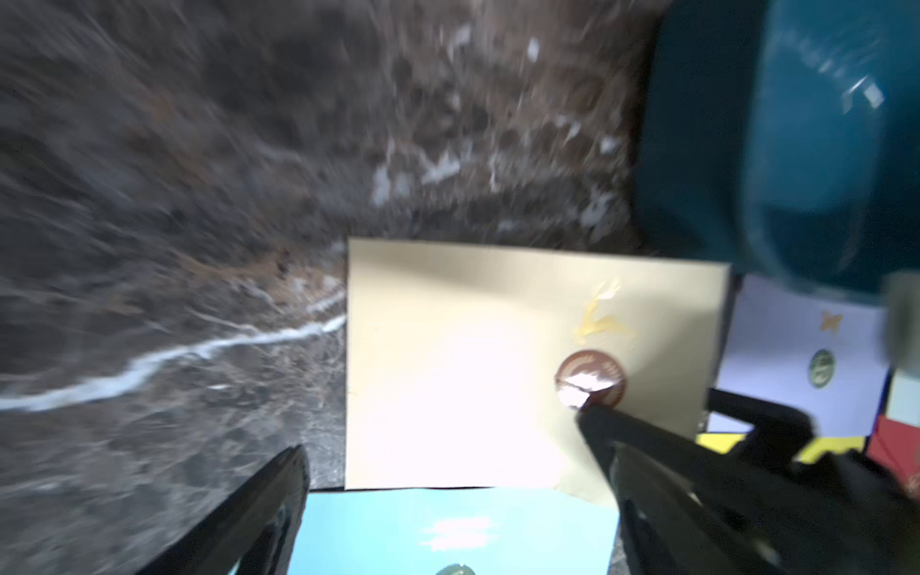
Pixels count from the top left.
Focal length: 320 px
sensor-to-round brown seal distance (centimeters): 14.6
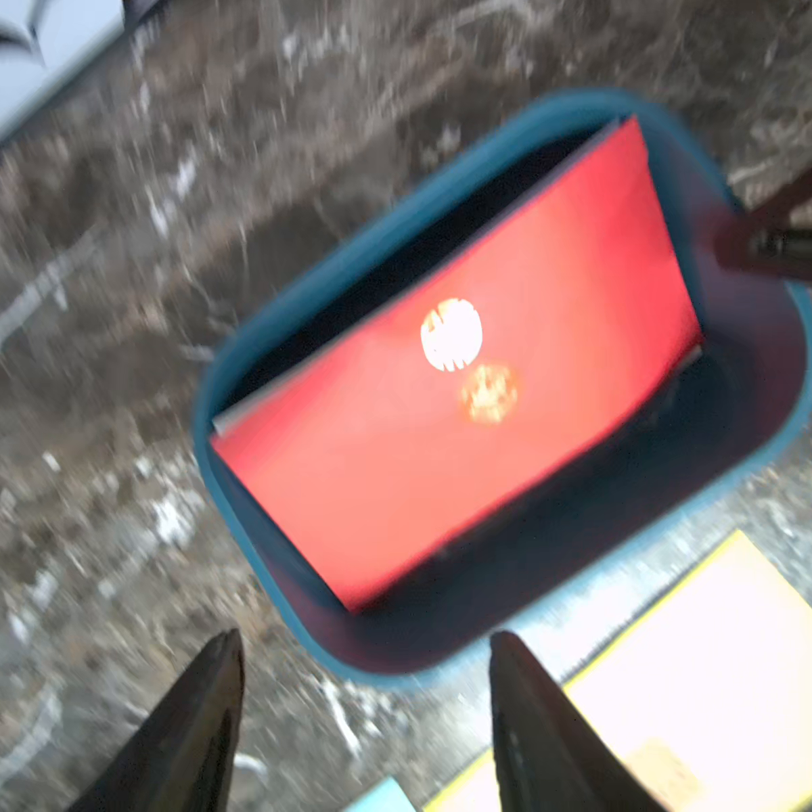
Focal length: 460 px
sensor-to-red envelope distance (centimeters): 21.0
